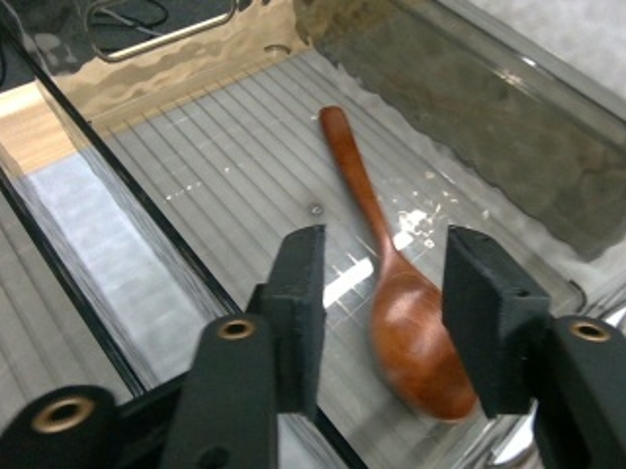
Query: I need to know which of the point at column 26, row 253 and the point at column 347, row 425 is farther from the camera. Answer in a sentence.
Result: Of the point at column 26, row 253 and the point at column 347, row 425, the one with the larger depth is the point at column 26, row 253.
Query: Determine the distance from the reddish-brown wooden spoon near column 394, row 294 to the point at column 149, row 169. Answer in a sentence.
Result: The direct distance between the reddish-brown wooden spoon near column 394, row 294 and the point at column 149, row 169 works out to 15cm.
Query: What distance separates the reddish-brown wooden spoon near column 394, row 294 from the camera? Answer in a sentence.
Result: The camera is separated from the reddish-brown wooden spoon near column 394, row 294 by 18cm.
